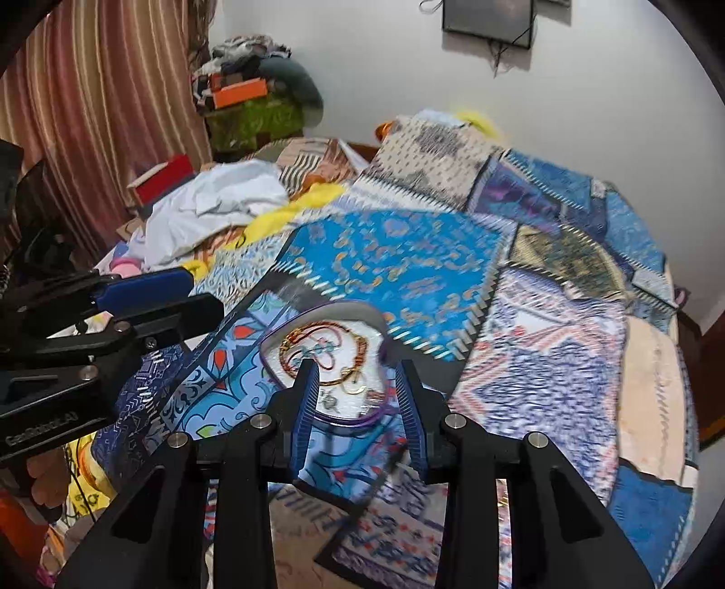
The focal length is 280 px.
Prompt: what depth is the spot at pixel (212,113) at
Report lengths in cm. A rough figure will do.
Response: About 116 cm.

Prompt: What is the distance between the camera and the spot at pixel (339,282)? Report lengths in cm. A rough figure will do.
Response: About 27 cm.

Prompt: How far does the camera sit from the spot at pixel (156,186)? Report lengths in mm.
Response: About 828 mm.

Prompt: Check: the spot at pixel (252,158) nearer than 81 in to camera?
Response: Yes.

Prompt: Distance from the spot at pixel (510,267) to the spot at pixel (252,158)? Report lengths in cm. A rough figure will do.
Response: About 104 cm.

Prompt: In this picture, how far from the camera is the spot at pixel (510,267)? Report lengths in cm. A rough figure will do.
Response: About 28 cm.

